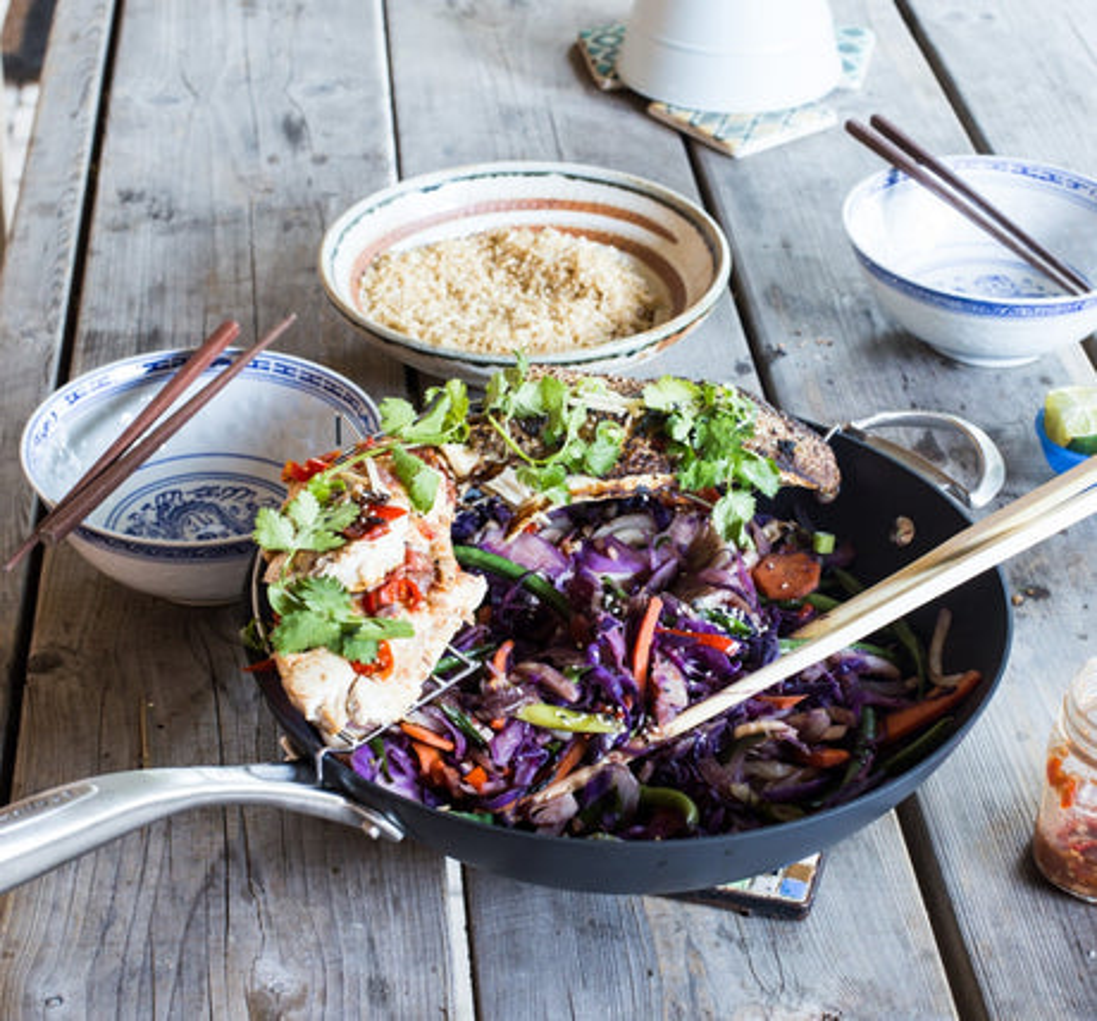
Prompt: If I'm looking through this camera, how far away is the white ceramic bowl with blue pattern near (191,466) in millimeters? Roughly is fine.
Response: 964

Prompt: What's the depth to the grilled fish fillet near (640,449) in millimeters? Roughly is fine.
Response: 826

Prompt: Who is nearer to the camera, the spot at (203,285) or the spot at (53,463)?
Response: spot at (53,463)

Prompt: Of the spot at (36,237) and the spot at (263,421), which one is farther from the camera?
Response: spot at (36,237)

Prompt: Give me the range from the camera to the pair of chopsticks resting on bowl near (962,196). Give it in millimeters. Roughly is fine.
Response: 1093

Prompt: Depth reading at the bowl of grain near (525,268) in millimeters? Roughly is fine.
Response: 1064

